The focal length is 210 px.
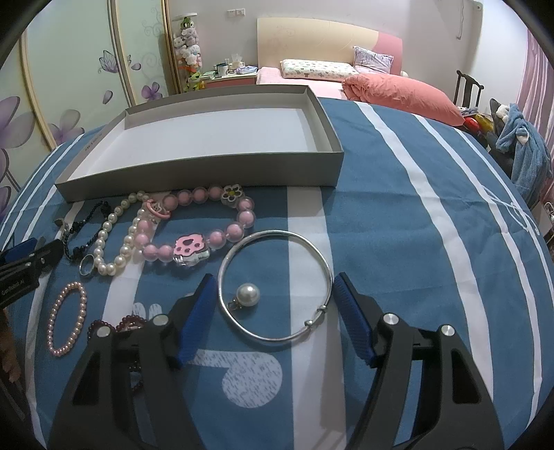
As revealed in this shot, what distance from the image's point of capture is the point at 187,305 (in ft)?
0.265

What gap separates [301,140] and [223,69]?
1939 millimetres

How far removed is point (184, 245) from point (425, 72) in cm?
291.2

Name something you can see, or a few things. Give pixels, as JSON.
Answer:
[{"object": "thin silver hoop bangle", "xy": [277, 287]}]

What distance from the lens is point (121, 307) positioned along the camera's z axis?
0.360 ft

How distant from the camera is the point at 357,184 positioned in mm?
180

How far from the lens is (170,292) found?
12.0 cm

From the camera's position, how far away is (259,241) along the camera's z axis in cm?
14.4

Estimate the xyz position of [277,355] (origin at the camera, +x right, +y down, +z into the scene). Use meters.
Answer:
(0.001, 0.069, 0.099)

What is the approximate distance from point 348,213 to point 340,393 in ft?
0.416

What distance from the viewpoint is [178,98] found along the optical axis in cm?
27.7

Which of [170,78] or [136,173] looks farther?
[170,78]

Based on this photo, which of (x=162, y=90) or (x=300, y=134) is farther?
(x=162, y=90)

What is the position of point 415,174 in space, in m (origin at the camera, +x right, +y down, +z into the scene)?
(0.154, -0.056, 0.194)

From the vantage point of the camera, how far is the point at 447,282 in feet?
0.386

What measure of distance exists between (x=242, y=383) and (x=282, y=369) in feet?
0.075

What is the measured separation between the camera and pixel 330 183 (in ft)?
0.564

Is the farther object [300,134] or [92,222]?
[300,134]
